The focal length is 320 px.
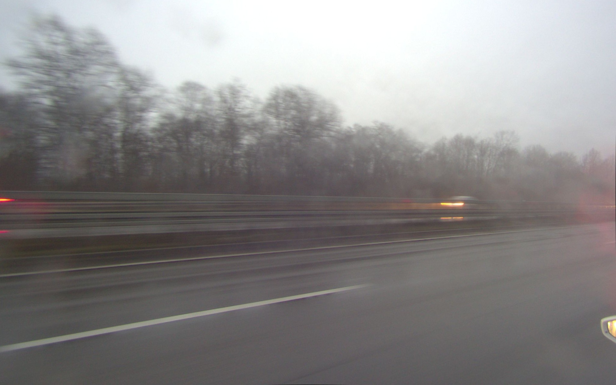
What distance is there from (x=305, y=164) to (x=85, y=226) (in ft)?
95.3

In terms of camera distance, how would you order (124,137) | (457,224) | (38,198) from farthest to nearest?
1. (124,137)
2. (457,224)
3. (38,198)

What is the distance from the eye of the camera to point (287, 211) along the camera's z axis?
34.5ft

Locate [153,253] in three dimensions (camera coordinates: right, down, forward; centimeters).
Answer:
(-388, 139, 782)

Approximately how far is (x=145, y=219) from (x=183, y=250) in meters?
1.36

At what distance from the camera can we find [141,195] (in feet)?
27.7

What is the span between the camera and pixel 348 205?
12.0 metres

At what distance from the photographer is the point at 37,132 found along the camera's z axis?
1355 inches

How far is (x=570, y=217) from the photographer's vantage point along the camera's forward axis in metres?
21.1

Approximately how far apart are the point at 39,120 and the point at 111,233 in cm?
3503

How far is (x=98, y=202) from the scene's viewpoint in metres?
7.99

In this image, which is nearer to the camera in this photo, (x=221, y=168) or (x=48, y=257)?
(x=48, y=257)

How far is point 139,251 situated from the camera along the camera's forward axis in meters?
7.57

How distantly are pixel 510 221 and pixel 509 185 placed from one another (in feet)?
183

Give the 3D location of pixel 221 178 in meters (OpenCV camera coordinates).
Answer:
(-9.97, -1.79, 35.53)

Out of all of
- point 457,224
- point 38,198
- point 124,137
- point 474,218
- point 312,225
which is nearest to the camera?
point 38,198

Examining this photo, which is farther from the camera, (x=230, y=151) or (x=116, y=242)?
(x=230, y=151)

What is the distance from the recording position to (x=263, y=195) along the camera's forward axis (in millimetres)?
10311

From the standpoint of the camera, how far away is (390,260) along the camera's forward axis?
7.38m

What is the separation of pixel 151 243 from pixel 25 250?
237cm

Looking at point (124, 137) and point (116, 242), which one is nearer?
point (116, 242)

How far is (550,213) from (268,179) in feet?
104

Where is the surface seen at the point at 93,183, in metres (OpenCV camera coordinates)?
(-5.46, -0.28, 7.97)
